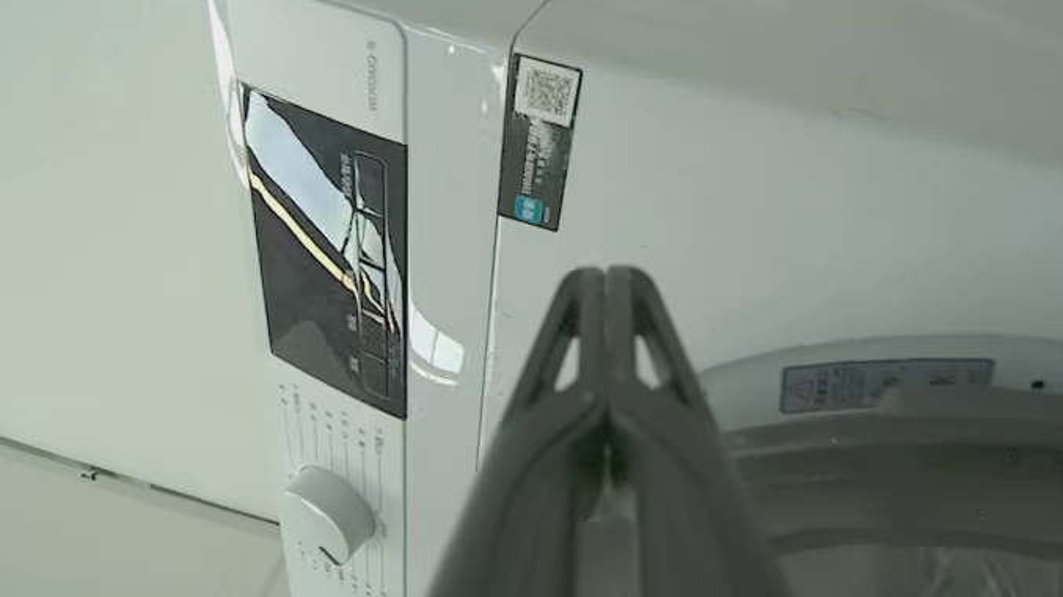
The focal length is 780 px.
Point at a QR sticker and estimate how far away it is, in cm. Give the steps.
Location: (540, 145)
Edges: (521, 222), (547, 61)
Span in pixels = √((547 − 521)² + (222 − 61)²) = 163 px
Actual span ≈ 6.4 cm
Distance = focal length × actual span / span in pixels = 780 × 6.4 / 163 = 30.6 cm
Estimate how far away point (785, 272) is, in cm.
29.4
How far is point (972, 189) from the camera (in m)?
0.26
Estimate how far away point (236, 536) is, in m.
1.94
